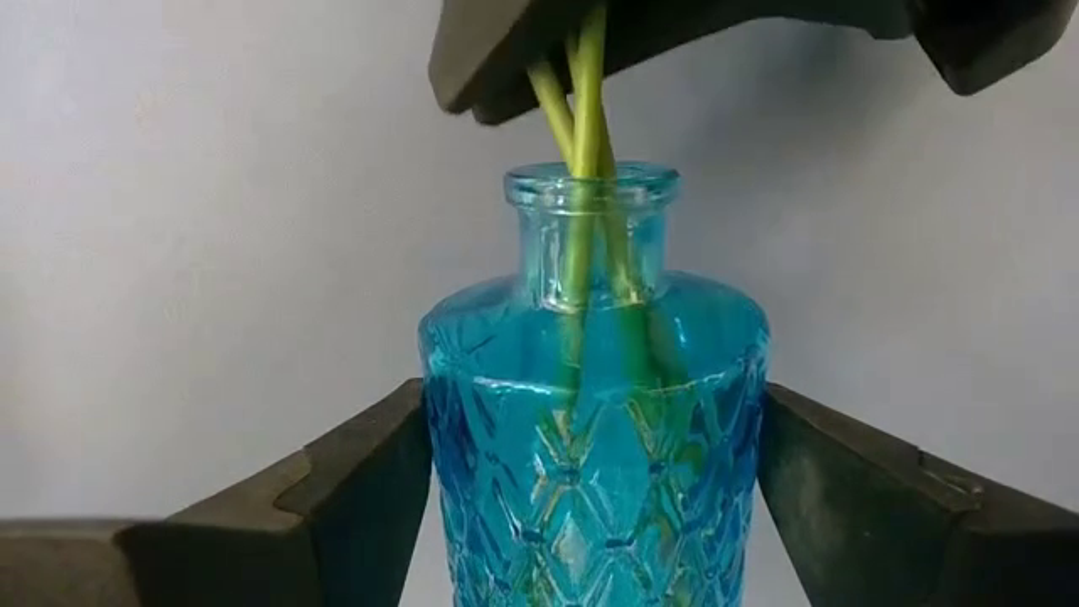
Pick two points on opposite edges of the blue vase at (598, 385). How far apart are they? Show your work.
Physical size ≈ 5.6 cm
Endpoints: (425, 385), (762, 385)
Size in the image = 762 - 425 = 337 px
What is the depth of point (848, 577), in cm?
7.6
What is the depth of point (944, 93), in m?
0.144
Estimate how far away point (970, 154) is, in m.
0.148
